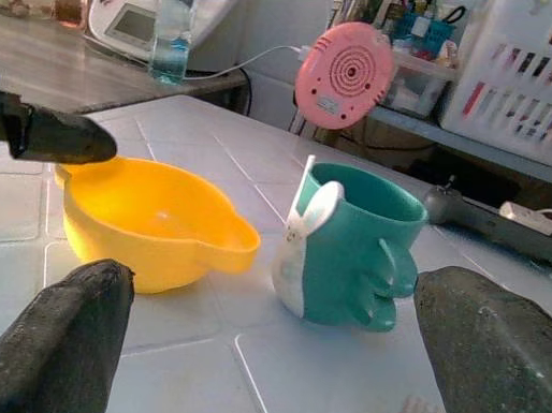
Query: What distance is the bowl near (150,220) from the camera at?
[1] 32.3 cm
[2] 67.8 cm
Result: [1] 32.3 cm
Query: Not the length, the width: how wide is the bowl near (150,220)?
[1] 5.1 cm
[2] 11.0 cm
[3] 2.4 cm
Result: [2] 11.0 cm
